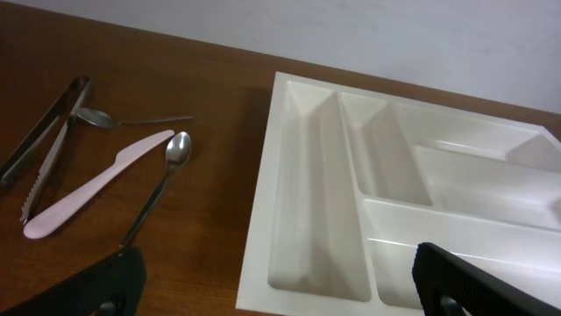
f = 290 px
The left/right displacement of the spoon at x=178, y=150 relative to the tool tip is 112 mm left.
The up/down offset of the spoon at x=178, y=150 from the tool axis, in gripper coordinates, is 55 mm down.
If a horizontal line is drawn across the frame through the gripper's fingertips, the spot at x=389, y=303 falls below it.
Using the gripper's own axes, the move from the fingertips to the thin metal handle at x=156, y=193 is 123 mm left, 81 mm down and 164 mm forward.
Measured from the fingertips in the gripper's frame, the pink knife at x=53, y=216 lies 189 mm left, 74 mm down and 118 mm forward.
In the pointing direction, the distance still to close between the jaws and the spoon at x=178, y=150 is 209 mm.
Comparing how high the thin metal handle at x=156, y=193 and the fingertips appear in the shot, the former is higher.
